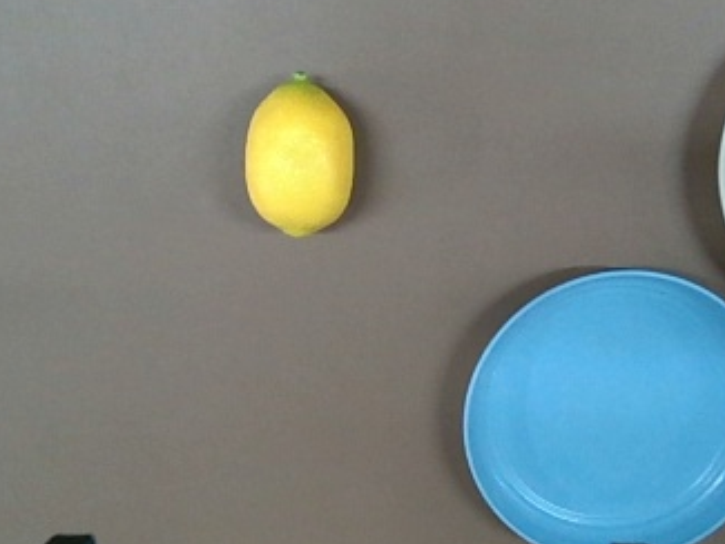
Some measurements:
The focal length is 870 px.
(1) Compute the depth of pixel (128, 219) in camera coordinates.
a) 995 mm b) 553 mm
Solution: b) 553 mm
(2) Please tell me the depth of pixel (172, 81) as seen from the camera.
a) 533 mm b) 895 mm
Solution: a) 533 mm
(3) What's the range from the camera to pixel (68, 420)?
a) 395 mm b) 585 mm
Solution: b) 585 mm
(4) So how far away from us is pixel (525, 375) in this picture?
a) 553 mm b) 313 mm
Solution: a) 553 mm
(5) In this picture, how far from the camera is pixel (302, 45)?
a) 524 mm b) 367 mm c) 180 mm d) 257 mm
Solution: a) 524 mm
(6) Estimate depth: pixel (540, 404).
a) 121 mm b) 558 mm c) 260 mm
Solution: b) 558 mm
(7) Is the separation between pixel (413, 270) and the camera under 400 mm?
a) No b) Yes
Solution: a) No
